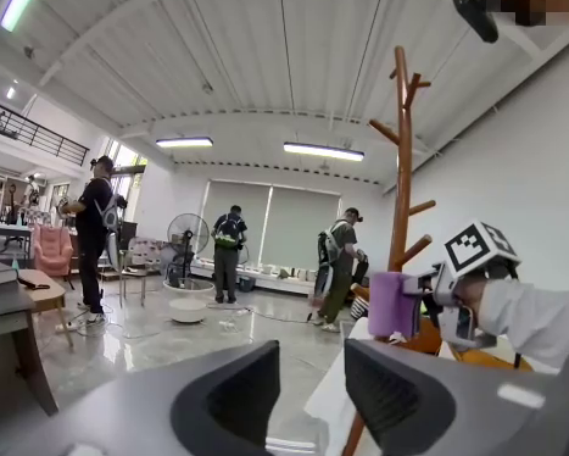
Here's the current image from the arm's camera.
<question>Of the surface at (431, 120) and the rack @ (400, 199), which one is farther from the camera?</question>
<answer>the surface at (431, 120)</answer>
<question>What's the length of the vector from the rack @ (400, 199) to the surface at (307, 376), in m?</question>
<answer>approximately 1.52 metres</answer>
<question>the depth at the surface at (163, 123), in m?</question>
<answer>approximately 2.81 metres</answer>
